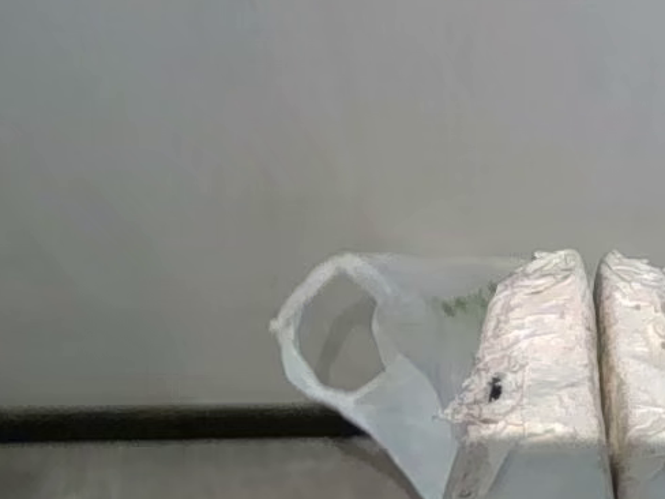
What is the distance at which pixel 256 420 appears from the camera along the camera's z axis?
91.5cm

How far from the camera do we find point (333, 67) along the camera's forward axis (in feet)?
2.054

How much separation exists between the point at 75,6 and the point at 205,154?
13.0 cm

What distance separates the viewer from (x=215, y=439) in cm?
92.9

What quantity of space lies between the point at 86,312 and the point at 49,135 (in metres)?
0.197

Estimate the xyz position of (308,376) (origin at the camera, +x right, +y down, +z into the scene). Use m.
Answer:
(-0.016, 0.094, 0.654)

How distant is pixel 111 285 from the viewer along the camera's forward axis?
810 millimetres

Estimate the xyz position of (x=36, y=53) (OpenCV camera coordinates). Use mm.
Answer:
(-194, -130, 657)

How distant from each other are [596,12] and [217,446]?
1.906ft

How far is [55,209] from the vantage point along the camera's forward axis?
2.481 feet

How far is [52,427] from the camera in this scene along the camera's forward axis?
96.4 cm

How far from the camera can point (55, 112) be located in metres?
0.689

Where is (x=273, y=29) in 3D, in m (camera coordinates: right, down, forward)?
(-0.035, -0.144, 0.614)

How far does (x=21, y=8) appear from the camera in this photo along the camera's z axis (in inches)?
25.01

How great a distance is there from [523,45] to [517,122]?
0.200 feet

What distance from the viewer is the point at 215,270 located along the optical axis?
77.9cm
